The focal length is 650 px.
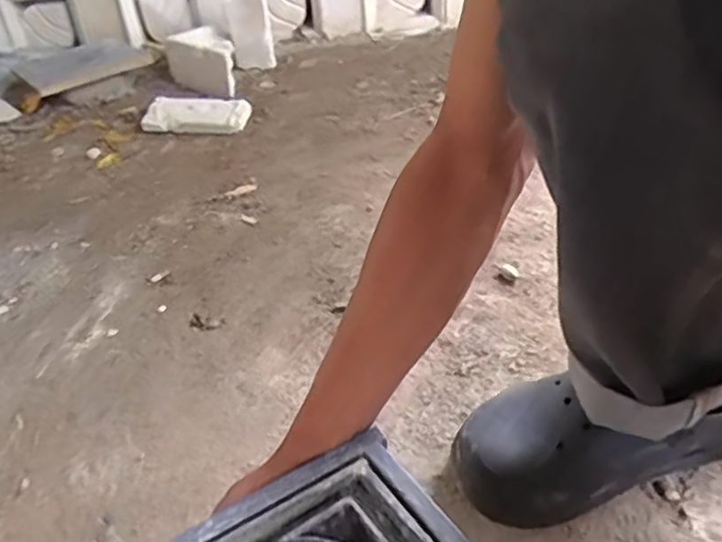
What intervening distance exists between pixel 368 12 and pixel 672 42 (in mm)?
1610

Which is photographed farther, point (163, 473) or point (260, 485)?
point (163, 473)

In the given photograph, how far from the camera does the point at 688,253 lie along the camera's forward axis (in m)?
0.322

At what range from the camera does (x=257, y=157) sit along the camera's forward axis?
1188mm

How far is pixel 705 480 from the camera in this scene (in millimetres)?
594

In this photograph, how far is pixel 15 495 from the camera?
608 millimetres

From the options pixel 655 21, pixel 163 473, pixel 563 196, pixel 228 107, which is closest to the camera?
pixel 655 21

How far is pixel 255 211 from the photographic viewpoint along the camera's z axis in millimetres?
1026

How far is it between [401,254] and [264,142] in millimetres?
841

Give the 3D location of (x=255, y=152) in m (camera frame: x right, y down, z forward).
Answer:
(-0.197, -0.220, 1.209)

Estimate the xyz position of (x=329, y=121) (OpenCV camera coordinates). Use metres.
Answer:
(-0.061, -0.288, 1.256)

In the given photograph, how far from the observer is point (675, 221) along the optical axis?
0.300 meters

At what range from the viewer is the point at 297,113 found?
1.297 meters

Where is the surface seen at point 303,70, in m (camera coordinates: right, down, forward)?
(-0.129, -0.449, 1.461)

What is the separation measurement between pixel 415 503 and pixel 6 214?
0.932 metres

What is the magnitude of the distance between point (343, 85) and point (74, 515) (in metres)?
1.036

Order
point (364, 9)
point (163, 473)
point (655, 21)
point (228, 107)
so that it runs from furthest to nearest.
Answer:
1. point (364, 9)
2. point (228, 107)
3. point (163, 473)
4. point (655, 21)

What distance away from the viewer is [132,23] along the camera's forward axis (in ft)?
5.829

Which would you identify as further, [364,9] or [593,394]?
[364,9]

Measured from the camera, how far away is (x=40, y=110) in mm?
1433

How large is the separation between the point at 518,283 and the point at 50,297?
616 mm

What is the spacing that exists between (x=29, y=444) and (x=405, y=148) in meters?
0.806
